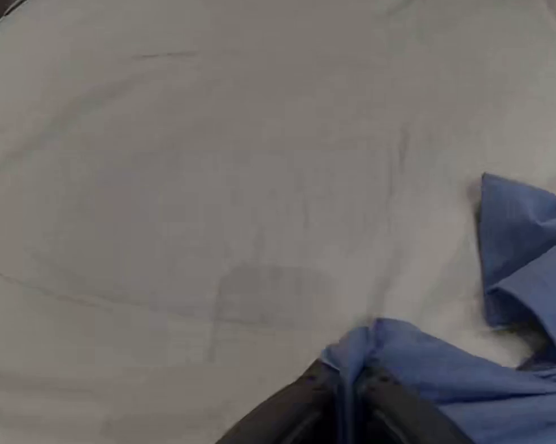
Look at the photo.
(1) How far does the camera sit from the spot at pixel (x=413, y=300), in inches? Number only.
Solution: 5.2
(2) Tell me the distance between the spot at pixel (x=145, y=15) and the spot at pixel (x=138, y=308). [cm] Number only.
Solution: 35.6
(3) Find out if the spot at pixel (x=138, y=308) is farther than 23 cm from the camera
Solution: No.
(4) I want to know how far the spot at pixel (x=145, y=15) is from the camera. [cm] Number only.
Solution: 32.4
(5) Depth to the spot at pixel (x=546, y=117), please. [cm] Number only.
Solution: 19.6
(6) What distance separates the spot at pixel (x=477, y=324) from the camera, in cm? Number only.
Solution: 12.3
